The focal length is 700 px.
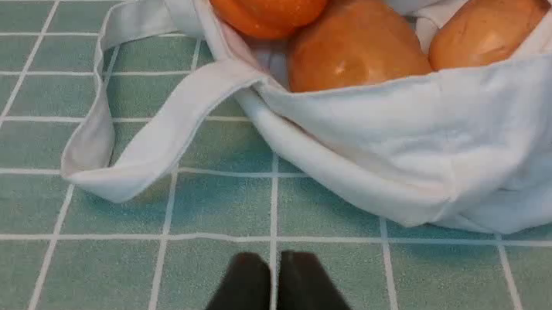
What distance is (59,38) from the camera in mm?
400

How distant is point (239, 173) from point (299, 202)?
0.107ft

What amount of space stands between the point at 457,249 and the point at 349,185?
5.9 cm

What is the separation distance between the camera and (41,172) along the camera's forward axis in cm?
32.4

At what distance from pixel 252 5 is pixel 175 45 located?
4.12 inches

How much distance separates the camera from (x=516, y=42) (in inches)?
11.65

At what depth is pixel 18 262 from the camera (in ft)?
0.941

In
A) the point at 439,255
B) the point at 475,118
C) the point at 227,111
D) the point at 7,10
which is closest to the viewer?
the point at 475,118

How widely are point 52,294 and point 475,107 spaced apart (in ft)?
0.580

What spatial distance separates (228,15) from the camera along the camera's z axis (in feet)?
1.044

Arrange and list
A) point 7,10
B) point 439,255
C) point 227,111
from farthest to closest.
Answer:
point 7,10 → point 227,111 → point 439,255

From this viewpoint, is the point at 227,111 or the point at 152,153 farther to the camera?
the point at 227,111

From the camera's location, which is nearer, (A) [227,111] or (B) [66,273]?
(B) [66,273]

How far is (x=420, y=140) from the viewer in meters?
0.262

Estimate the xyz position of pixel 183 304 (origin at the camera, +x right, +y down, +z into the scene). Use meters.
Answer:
(-0.036, 0.058, 0.275)

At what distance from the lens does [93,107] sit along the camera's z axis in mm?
334

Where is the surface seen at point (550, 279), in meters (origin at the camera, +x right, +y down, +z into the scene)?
(0.110, 0.050, 0.287)

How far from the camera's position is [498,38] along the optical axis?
29.9 centimetres

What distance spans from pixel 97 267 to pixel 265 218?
0.074 m

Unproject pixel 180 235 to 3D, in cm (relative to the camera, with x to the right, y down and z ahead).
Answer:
(-4.1, 3.4, 29.9)

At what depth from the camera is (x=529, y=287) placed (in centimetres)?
28.3

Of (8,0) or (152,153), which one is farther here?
(8,0)

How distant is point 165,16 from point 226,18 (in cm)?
9.6
